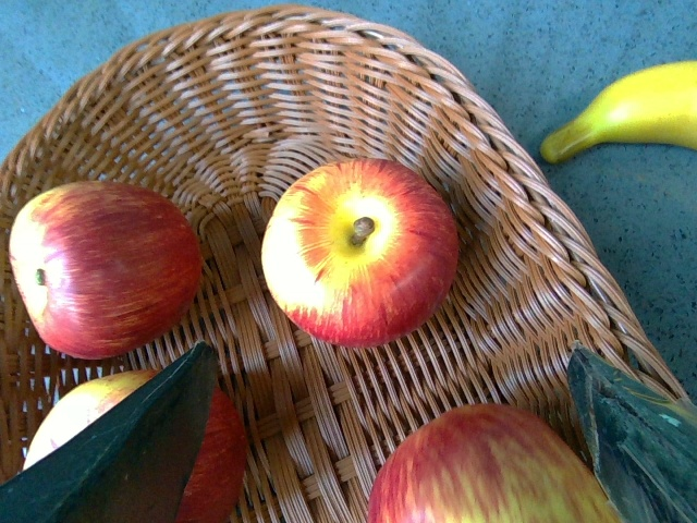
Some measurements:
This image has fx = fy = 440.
After rotating the image 180 degrees, is the streaked apple at (487, 463) on the left or right of the red apple at (359, 247)? Return JSON.
Answer:
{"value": "left"}
If the streaked apple at (487, 463) is tapped gently on its right side as the camera sees it, so it shifts a bit, are the red apple at (359, 247) and the streaked apple at (487, 463) further apart or closer together afterwards? Return JSON.
Answer:
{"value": "closer together"}
